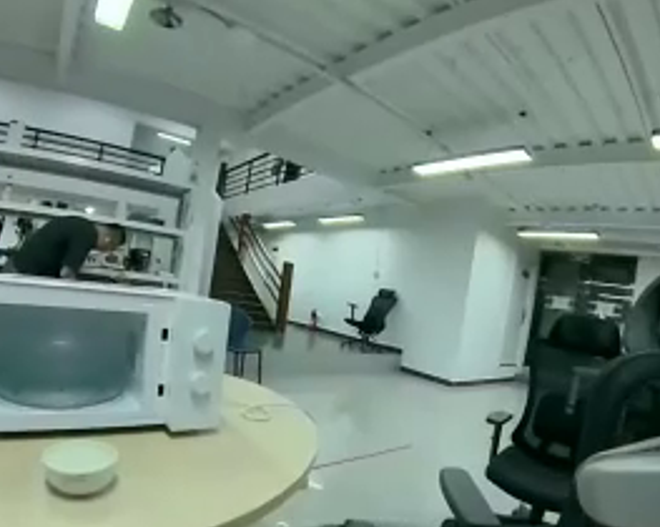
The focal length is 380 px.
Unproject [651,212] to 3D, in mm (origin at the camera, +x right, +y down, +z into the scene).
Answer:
(4232, -868, 4209)

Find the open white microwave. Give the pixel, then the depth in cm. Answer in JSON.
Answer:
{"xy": [58, 352], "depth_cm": 74.2}

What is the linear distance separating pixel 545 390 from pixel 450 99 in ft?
8.64

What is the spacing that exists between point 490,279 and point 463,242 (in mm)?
711

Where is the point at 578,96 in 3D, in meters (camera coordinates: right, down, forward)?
(1.962, -1.425, 2.711)

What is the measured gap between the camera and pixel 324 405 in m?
3.42

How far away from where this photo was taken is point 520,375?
5655 millimetres

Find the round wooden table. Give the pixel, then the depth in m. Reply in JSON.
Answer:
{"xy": [199, 495], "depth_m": 0.457}

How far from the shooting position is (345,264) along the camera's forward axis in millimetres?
6227

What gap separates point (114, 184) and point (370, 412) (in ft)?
10.62

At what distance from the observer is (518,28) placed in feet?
7.19

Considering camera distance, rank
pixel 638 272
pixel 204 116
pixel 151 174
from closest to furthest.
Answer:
pixel 151 174
pixel 204 116
pixel 638 272

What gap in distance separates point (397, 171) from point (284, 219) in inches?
80.94

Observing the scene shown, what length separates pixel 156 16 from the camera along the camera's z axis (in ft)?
6.67

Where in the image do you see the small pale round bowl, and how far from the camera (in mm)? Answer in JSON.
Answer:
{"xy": [81, 473], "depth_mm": 386}

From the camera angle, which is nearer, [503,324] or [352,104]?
[352,104]

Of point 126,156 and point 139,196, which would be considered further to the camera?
point 126,156

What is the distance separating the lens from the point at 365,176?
5.33 meters

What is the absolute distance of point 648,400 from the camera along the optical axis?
1.255 ft

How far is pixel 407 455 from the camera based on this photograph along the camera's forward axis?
97.82 inches
